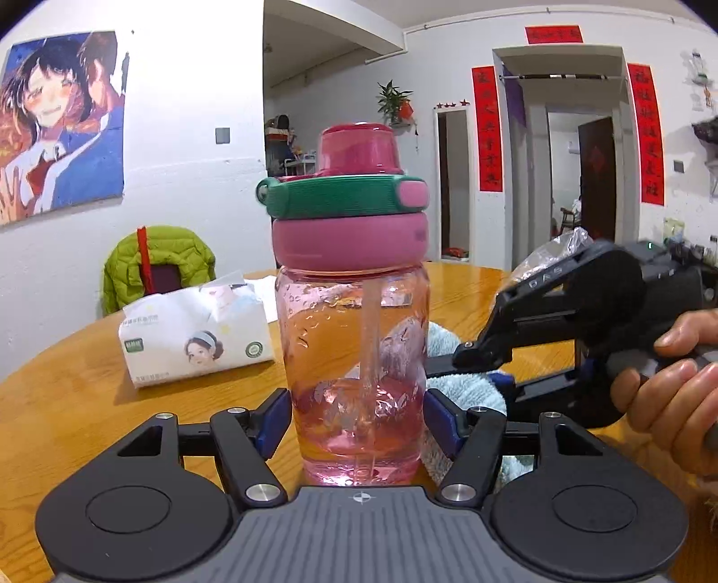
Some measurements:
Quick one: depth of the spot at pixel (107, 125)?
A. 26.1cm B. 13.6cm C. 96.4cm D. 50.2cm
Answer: C
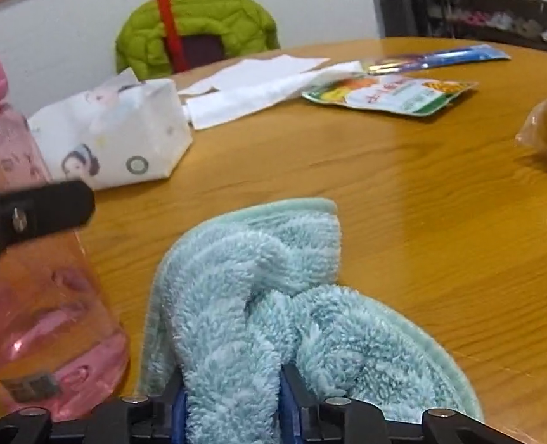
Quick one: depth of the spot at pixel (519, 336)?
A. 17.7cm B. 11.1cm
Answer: A
